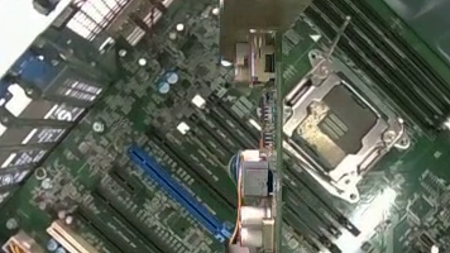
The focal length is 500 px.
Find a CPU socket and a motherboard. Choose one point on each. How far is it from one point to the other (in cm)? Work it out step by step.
CPU socket: at (335, 133), depth ≈ 37.2 cm
Motherboard: at (402, 168), depth ≈ 37.6 cm
Difference across the image ≈ 5.8 cm
Depth difference = 37.6 - 37.2 = 0.4 cm
Distance = √(difference across the image² + depth difference²) = √(5.8² + 0.4²) = 5.8 cm
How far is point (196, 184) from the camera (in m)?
0.38
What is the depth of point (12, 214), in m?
0.38
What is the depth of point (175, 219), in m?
0.38
